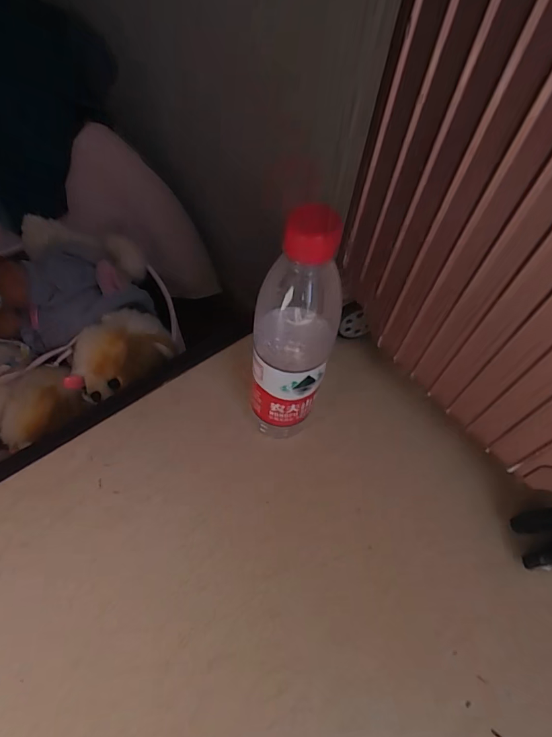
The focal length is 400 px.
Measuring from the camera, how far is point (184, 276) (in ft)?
3.095

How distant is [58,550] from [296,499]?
0.217 m

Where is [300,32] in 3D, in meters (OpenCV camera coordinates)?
(0.017, -0.300, 0.436)

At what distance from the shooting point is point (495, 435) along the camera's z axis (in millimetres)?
329

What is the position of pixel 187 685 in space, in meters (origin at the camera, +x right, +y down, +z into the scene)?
(-0.069, 0.247, 0.269)

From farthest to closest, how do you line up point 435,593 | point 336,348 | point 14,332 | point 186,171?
point 186,171 → point 14,332 → point 336,348 → point 435,593

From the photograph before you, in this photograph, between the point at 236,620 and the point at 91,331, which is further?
the point at 91,331

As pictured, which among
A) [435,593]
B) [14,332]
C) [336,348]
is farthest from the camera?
[14,332]

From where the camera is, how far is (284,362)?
1.036ft

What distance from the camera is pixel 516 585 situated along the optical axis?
0.332 meters

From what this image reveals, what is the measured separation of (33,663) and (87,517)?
11.9 centimetres

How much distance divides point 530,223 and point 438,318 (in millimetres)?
96

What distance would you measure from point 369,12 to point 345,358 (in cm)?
29.6

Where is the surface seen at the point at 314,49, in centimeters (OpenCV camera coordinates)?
(3.2, -30.5, 46.5)

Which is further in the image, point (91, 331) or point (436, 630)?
point (91, 331)

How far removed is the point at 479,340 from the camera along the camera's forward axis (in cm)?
30.9

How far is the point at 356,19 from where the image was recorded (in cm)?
42.6

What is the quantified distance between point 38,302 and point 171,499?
299mm

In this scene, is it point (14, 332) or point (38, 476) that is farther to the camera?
point (14, 332)

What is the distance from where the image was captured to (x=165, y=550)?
0.322m

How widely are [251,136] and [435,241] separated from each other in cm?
43.3

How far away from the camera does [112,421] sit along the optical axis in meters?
0.391

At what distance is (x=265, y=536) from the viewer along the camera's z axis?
0.336 metres
